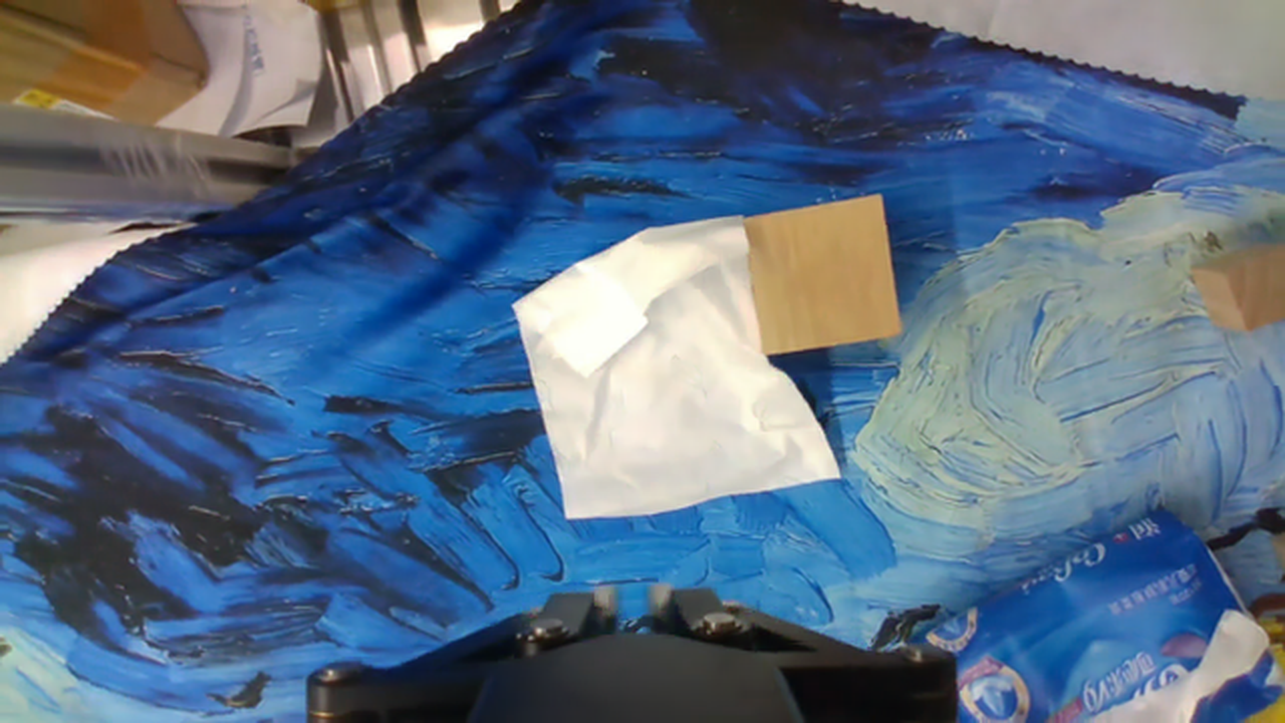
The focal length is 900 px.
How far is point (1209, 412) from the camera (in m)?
0.429
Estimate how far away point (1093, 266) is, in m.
0.425
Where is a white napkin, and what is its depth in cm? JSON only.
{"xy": [679, 422], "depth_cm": 44.2}
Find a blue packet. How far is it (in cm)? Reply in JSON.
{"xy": [1095, 633], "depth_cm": 40.3}
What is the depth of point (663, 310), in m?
0.428
